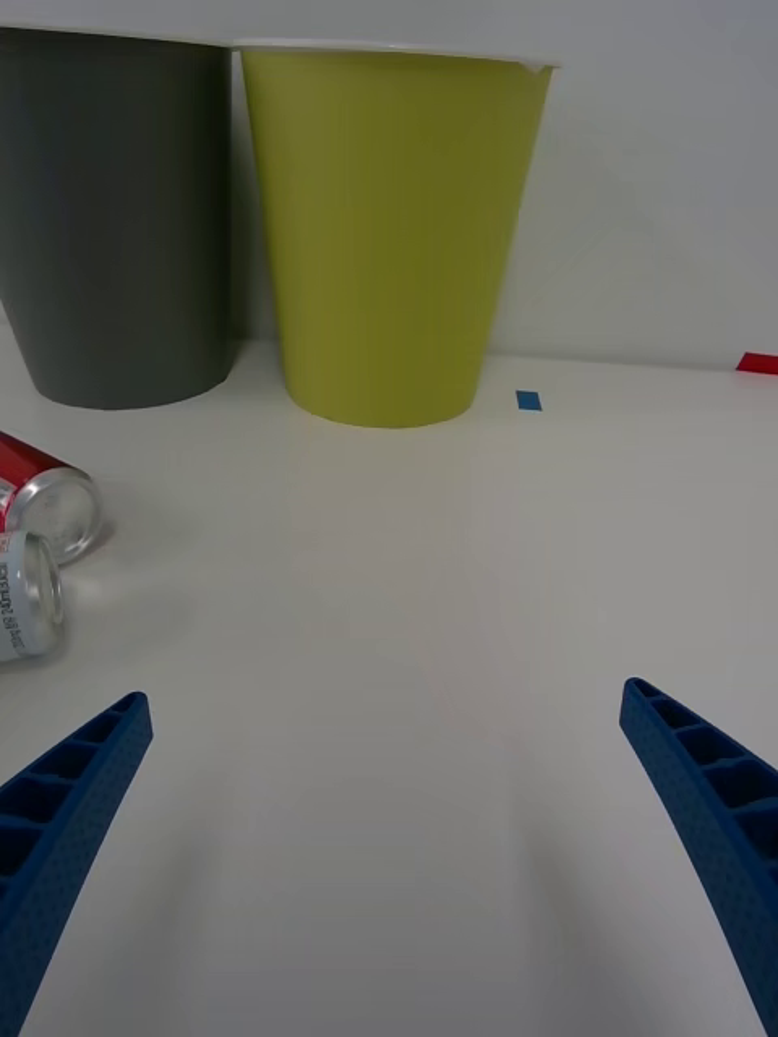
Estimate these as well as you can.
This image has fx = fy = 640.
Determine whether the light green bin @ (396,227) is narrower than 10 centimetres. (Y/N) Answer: N
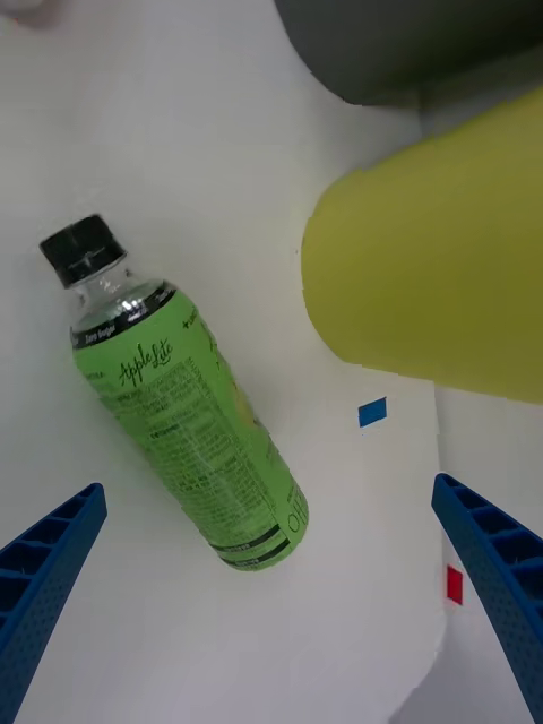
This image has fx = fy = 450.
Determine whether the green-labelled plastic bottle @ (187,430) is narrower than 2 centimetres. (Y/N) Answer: N
